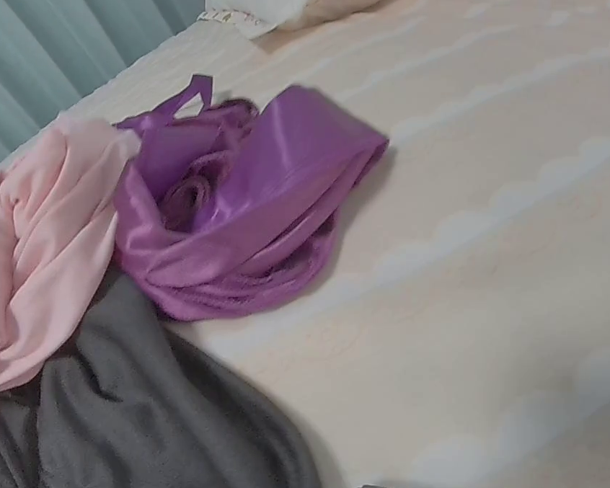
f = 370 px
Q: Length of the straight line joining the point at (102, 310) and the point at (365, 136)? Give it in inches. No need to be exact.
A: 5 inches
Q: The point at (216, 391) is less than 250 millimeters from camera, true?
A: Yes
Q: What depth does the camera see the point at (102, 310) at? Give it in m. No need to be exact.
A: 0.14 meters
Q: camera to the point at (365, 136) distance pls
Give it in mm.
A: 170 millimeters
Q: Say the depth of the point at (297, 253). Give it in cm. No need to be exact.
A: 15 centimeters
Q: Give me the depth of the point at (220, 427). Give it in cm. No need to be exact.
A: 11 centimeters
